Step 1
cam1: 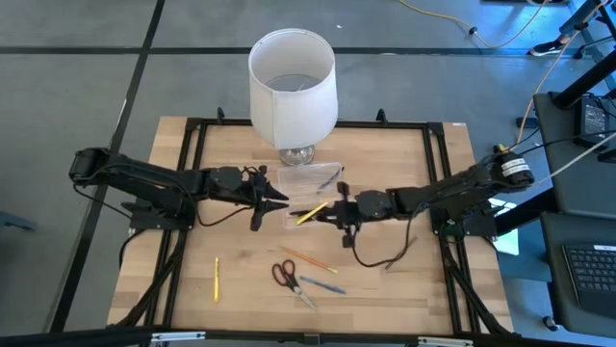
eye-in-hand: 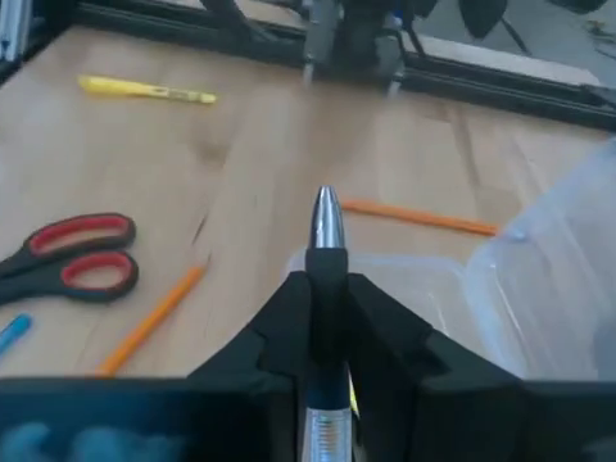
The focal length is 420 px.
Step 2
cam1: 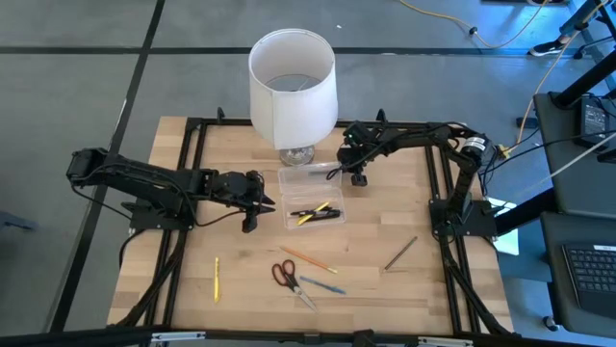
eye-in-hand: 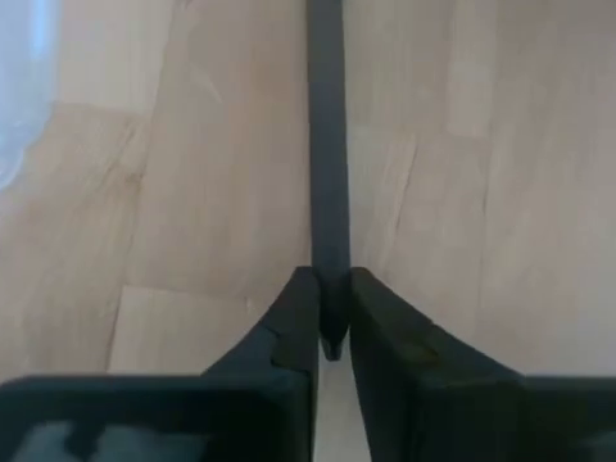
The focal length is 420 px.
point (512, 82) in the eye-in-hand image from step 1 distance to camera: 22.0 inches
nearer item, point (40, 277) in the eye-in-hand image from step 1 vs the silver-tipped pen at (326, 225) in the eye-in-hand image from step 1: the silver-tipped pen at (326, 225) in the eye-in-hand image from step 1
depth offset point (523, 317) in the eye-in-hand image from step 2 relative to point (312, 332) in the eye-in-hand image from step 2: 0.9 inches
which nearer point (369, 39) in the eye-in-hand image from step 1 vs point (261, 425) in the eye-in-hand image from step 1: point (261, 425) in the eye-in-hand image from step 1
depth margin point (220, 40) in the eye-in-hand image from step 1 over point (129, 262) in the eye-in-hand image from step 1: 9.4 inches
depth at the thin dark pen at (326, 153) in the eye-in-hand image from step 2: 3.9 inches
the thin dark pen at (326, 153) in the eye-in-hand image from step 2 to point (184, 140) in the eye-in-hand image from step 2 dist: 1.3 inches
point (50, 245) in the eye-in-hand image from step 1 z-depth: 10.7 inches
